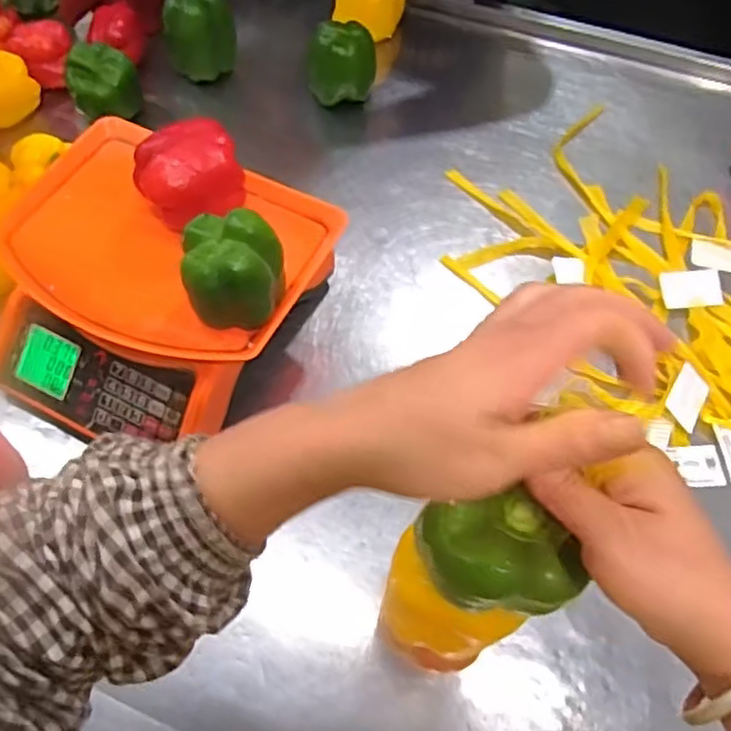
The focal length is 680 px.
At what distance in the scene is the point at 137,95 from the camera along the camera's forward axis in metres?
0.867

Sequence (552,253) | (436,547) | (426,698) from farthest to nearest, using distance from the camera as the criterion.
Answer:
(552,253), (426,698), (436,547)

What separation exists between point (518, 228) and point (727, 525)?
0.384m

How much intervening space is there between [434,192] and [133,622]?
0.689 meters

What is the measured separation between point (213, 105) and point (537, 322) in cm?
84.0

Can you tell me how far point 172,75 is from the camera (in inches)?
38.05

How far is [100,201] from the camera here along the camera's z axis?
2.108 ft

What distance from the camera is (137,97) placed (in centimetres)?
86.7

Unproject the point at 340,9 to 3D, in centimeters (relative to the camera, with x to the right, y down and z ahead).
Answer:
(-3.8, -48.9, 96.6)

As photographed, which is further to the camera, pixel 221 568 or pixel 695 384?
pixel 695 384

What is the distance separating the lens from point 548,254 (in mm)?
786

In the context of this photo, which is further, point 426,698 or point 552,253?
point 552,253

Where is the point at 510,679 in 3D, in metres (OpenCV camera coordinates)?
(0.115, 0.254, 0.548)

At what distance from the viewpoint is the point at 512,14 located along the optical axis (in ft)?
3.443

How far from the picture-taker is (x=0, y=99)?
84.3cm

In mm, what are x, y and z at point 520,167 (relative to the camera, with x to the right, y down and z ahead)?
(189, -244, 875)

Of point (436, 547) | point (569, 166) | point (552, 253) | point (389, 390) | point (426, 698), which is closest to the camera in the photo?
point (389, 390)

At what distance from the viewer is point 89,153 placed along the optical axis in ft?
2.208

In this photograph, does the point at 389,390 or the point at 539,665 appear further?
the point at 539,665

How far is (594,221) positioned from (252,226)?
438 millimetres

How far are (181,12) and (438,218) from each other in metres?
0.415

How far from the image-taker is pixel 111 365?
0.612 m

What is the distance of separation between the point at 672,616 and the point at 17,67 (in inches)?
36.69
